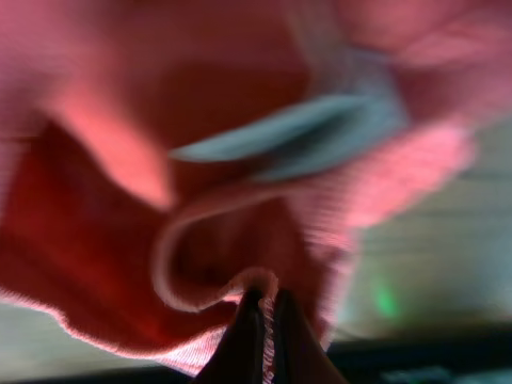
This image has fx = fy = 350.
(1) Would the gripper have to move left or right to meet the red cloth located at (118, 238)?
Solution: left
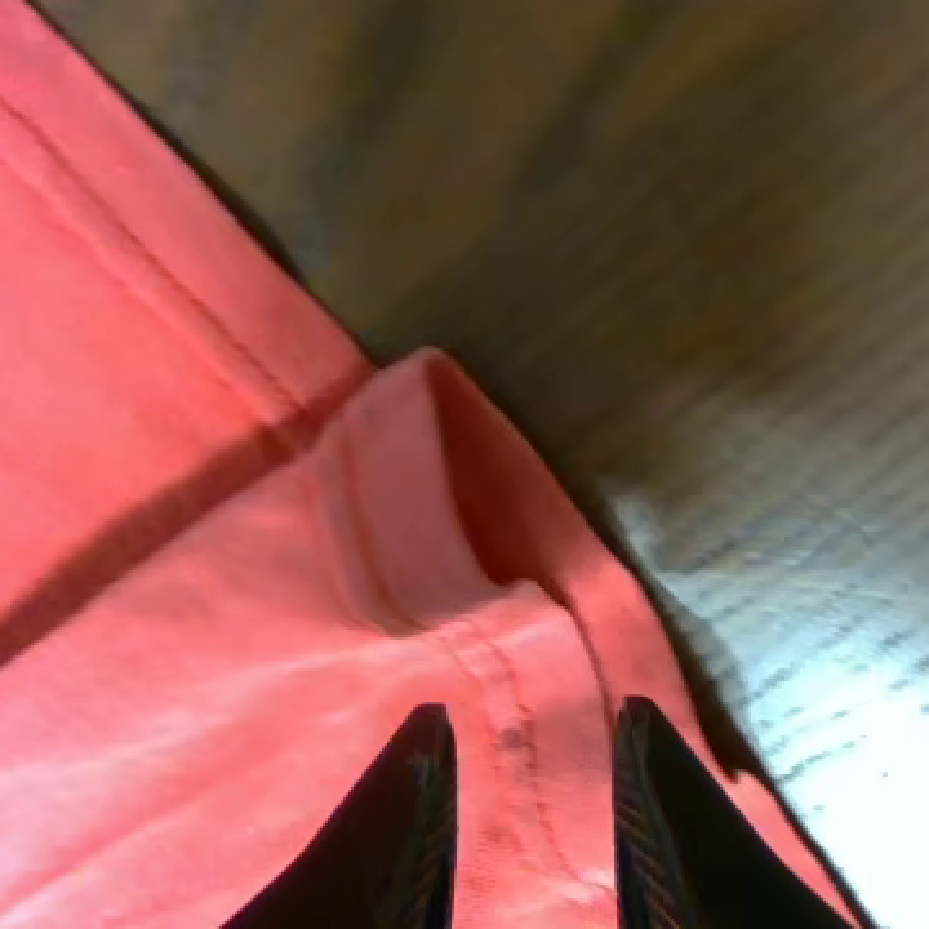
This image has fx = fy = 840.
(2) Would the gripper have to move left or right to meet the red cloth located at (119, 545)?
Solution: left
